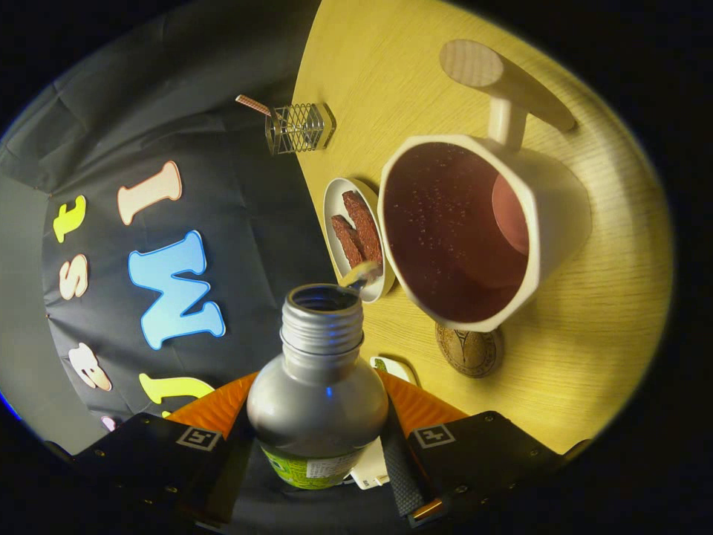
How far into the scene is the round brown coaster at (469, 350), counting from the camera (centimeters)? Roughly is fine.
19 cm.
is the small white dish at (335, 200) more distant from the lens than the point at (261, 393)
Yes.
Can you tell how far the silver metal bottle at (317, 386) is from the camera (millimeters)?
85 mm.
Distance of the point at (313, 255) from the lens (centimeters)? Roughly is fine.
62 cm.
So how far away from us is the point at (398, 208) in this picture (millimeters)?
97 mm.
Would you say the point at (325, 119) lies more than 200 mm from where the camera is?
Yes.
